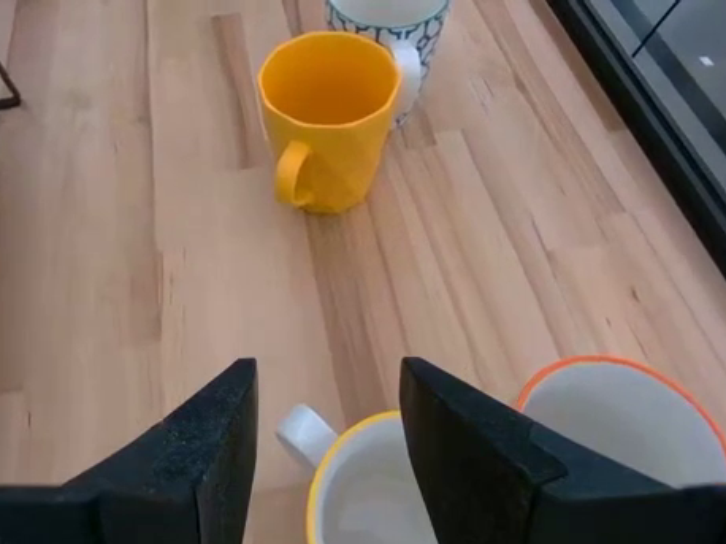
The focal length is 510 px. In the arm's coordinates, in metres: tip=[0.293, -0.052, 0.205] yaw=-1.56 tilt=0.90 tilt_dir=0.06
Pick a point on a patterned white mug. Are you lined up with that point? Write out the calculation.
Patterned white mug: pixel (414, 29)
Where the gripper would land if lowered vertically: (333, 476)
Error right in the image ~ 0.064 m
Error up in the image ~ 0.277 m
Image right, in the arm's axes = (cos(yaw), sin(yaw)) = (cos(-1.56), sin(-1.56)) = (0.011, -1.000)
Image up, in the arm's axes = (-sin(yaw), cos(yaw)) = (1.000, 0.011)
Move = error right * image right + error up * image up = 0.064 * (0.011, -1.000) + 0.277 * (1.000, 0.011) = (0.278, -0.061) m
New position = tip + move = (0.293, -0.052) + (0.278, -0.061) = (0.571, -0.113) m
Length of the move = sqrt(0.278**2 + (-0.061)**2) = 0.285 m
Lined up (within 0.02 m)? 0.285 >= 0.02, so no
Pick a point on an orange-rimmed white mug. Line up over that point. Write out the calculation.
Orange-rimmed white mug: pixel (598, 397)
Where the gripper would land if lowered vertically: (333, 476)
Error right in the image ~ 0.119 m
Error up in the image ~ 0.035 m
Image right, in the arm's axes = (cos(yaw), sin(yaw)) = (cos(-1.56), sin(-1.56)) = (0.011, -1.000)
Image up, in the arm's axes = (-sin(yaw), cos(yaw)) = (1.000, 0.011)
Move = error right * image right + error up * image up = 0.119 * (0.011, -1.000) + 0.035 * (1.000, 0.011) = (0.036, -0.119) m
New position = tip + move = (0.293, -0.052) + (0.036, -0.119) = (0.329, -0.171) m
Length of the move = sqrt(0.036**2 + (-0.119)**2) = 0.124 m
Lined up before moving (within 0.02 m)? 0.124 >= 0.02, so no
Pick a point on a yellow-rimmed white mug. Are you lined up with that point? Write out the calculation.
Yellow-rimmed white mug: pixel (370, 524)
Where the gripper would land if lowered vertically: (333, 476)
Error right in the image ~ 0.019 m
Error up in the image ~ -0.011 m
Image right, in the arm's axes = (cos(yaw), sin(yaw)) = (cos(-1.56), sin(-1.56)) = (0.011, -1.000)
Image up, in the arm's axes = (-sin(yaw), cos(yaw)) = (1.000, 0.011)
Move = error right * image right + error up * image up = 0.019 * (0.011, -1.000) + (-0.011) * (1.000, 0.011) = (-0.011, -0.019) m
New position = tip + move = (0.293, -0.052) + (-0.011, -0.019) = (0.282, -0.071) m
Length of the move = sqrt((-0.011)**2 + (-0.019)**2) = 0.022 m
Lined up (within 0.02 m)? 0.022 >= 0.02, so no
